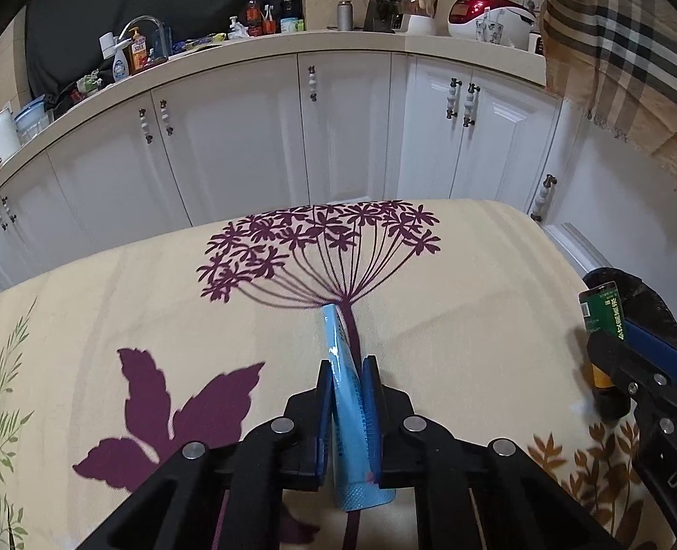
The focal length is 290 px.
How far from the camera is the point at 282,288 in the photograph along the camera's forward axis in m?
0.166

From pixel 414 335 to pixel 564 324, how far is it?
100mm

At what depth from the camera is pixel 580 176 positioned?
35.8cm

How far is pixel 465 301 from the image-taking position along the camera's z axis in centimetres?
15.3

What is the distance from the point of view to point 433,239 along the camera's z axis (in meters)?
0.192

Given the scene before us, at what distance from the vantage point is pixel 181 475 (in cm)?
5.2

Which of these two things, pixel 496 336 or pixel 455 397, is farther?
pixel 496 336

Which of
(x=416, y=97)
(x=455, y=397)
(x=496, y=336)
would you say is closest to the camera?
(x=455, y=397)

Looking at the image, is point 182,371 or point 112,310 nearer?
point 182,371

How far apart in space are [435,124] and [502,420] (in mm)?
837

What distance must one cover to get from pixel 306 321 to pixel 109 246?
1099 millimetres

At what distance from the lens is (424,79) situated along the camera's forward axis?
0.704m

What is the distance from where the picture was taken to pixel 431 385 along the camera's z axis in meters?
0.121

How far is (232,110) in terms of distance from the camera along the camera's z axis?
2.379ft

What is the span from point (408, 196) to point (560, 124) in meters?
0.701

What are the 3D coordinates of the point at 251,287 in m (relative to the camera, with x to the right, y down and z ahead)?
(-0.051, 0.007, 0.167)

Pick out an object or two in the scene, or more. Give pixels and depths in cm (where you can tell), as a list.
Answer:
- bottle (604,320)
- light blue tube (344,382): 10.6 cm
- flower-print tablecloth (154,287): 17.2 cm

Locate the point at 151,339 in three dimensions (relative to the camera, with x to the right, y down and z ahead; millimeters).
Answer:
(-111, 36, 143)
